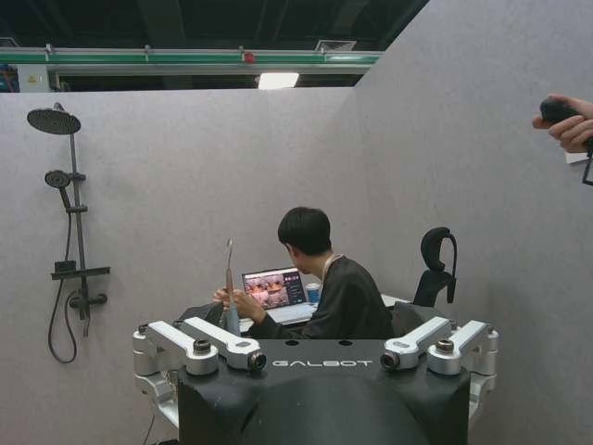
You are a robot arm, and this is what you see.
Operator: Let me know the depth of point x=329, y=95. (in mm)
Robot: 2109 mm
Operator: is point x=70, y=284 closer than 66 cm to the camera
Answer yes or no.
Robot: no
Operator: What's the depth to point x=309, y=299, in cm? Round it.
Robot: 182 cm
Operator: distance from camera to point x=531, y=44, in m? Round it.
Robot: 1.03 m
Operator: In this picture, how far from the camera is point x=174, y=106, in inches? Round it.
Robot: 73 in
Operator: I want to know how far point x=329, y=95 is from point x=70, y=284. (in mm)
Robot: 1868 mm
